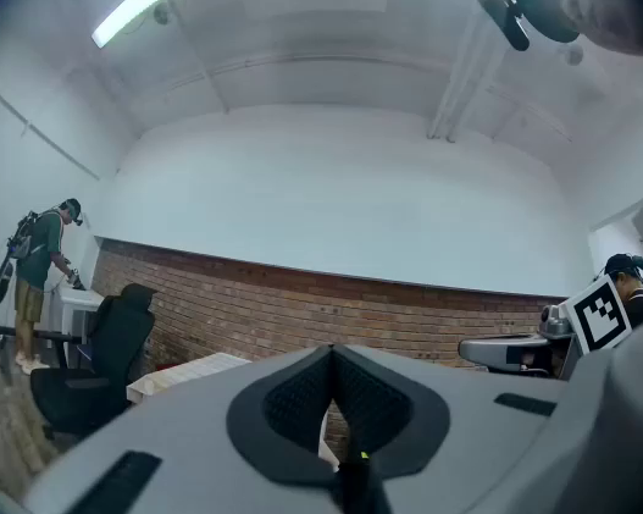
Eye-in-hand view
In three-dimensional space, how far apart are the spot at (221, 235) and the spot at (459, 270), in meters? Number only. 1.671
In this photo, does the spot at (223, 222) lie less than 3 meters from the point the shot was taken from? yes
Point to any table. (183, 376)
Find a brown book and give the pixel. not found
